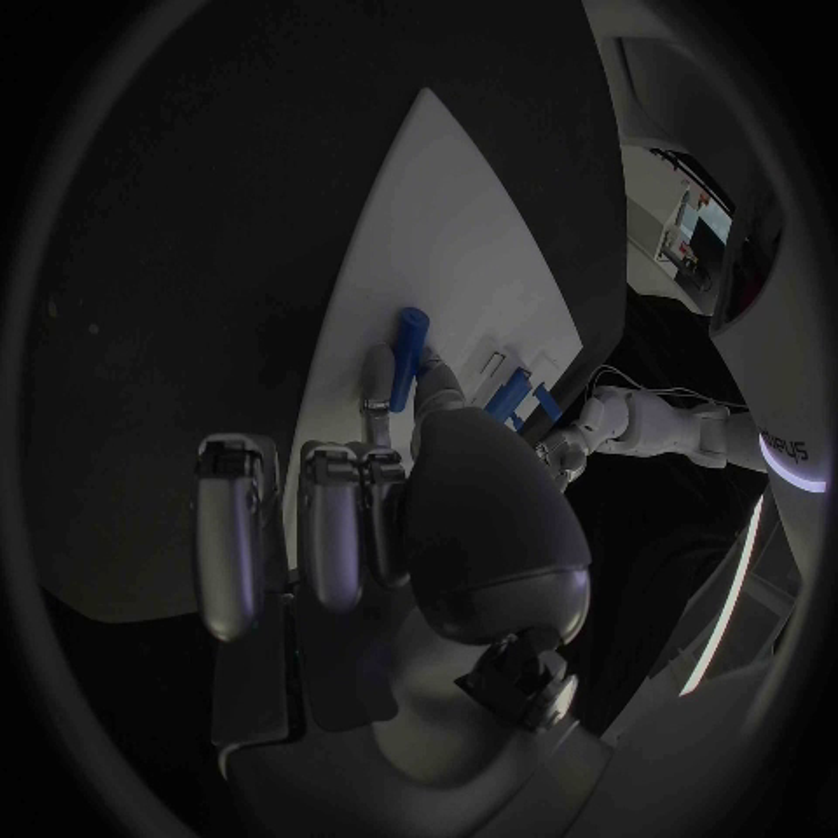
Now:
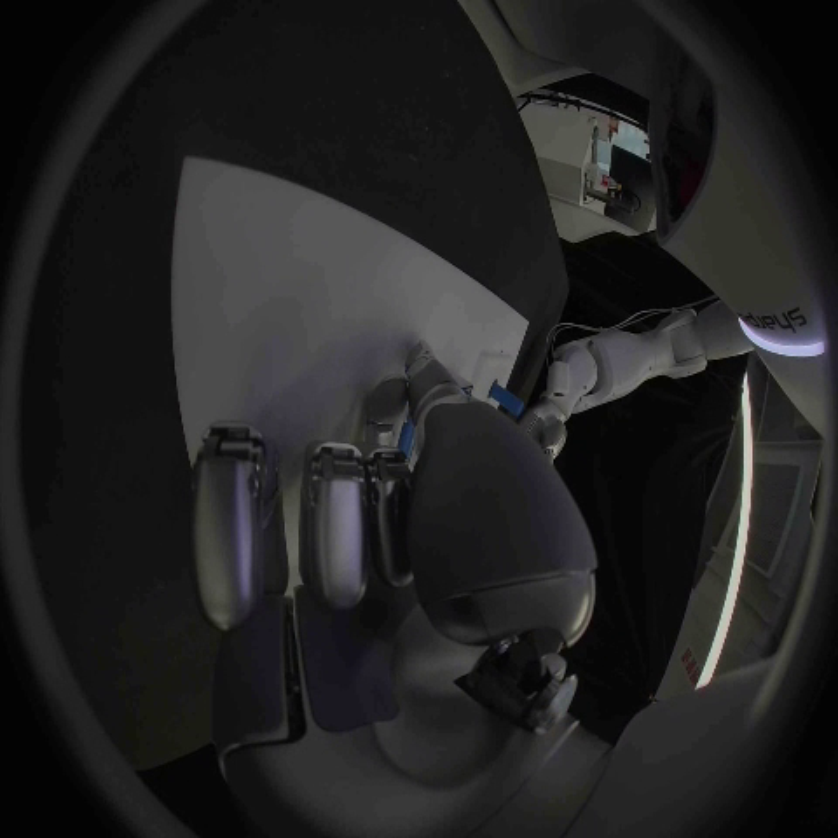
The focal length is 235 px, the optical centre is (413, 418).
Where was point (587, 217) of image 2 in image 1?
[657, 274]
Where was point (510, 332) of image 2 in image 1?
[566, 347]
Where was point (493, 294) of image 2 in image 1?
[564, 307]
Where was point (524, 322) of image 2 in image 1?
[579, 344]
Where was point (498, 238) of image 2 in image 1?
[582, 263]
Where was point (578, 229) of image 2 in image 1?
[646, 282]
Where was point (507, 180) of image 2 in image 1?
[602, 219]
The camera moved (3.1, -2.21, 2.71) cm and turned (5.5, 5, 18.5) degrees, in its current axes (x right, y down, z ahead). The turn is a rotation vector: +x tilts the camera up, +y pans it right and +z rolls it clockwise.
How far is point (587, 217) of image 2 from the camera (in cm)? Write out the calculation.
In image 1: (657, 274)
Lens distortion: too large to triangulate
Estimated depth: about 105.8 cm
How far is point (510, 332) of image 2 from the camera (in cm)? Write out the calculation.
In image 1: (566, 347)
Lens distortion: too large to triangulate
Estimated depth: about 28.6 cm
